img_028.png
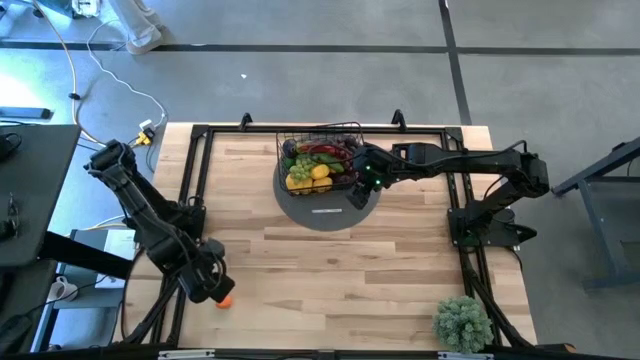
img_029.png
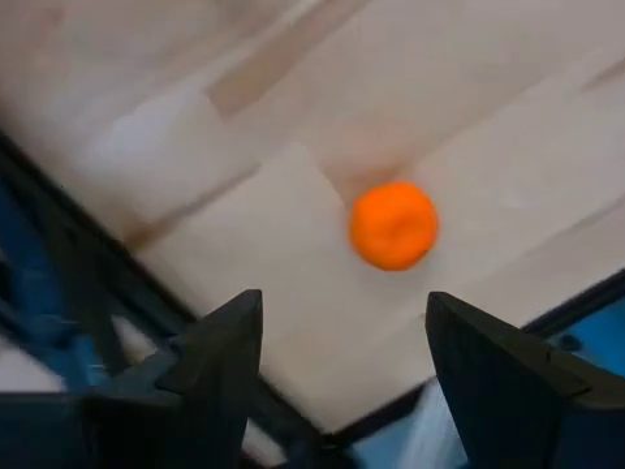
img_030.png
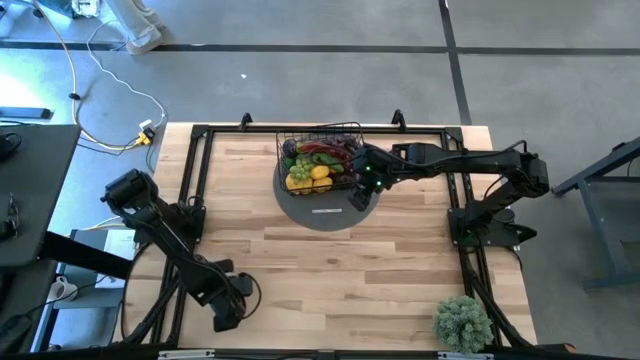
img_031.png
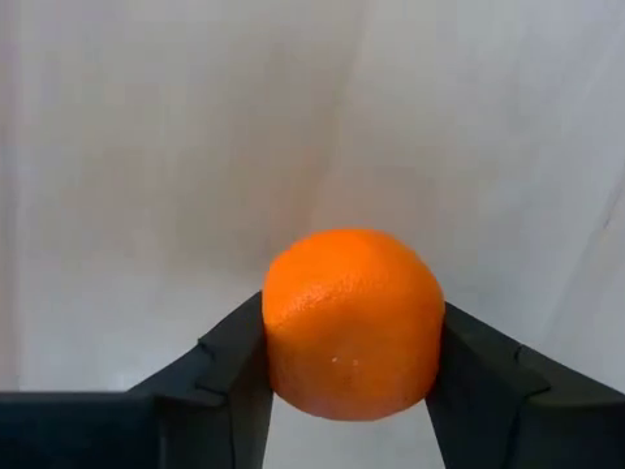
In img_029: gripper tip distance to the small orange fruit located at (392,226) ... 0.10 m
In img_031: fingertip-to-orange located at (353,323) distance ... 0.03 m
